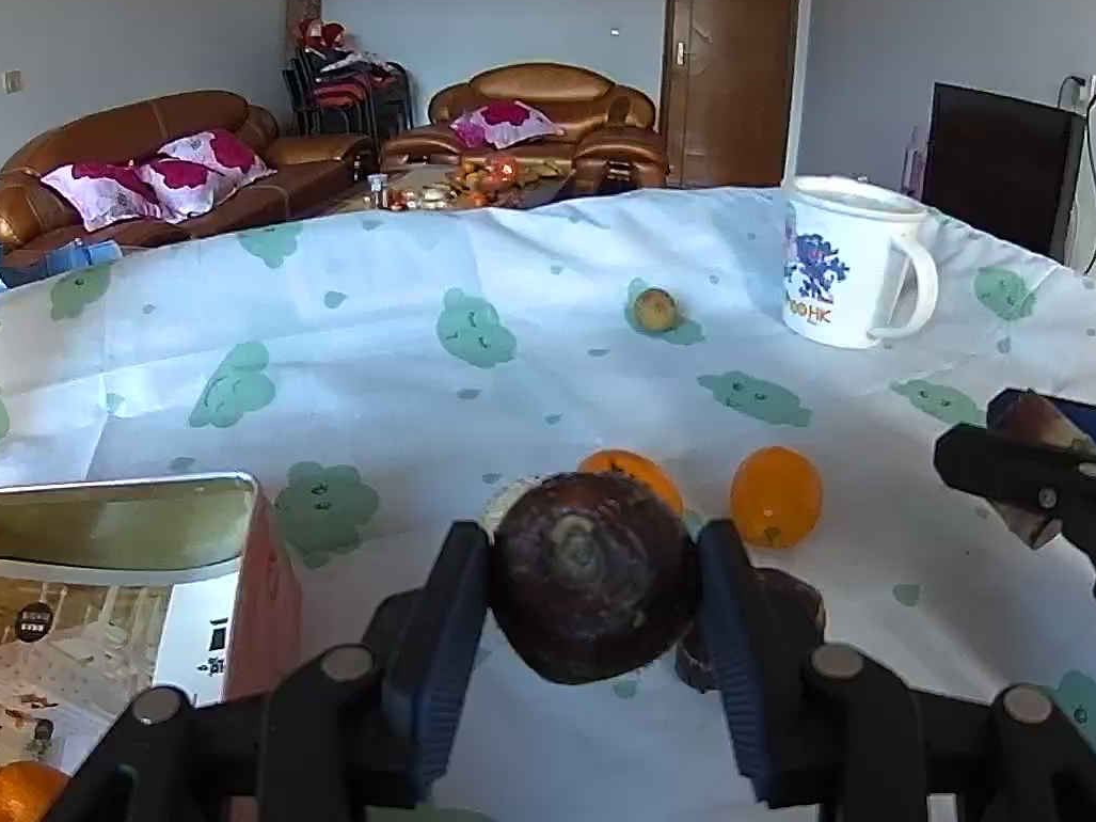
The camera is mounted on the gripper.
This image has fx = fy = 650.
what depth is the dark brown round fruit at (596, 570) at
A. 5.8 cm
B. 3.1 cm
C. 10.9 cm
C
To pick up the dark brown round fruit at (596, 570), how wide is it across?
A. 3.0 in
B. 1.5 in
B
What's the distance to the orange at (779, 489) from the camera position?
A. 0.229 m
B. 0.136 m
A
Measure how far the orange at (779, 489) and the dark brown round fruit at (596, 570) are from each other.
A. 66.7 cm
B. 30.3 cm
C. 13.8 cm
C
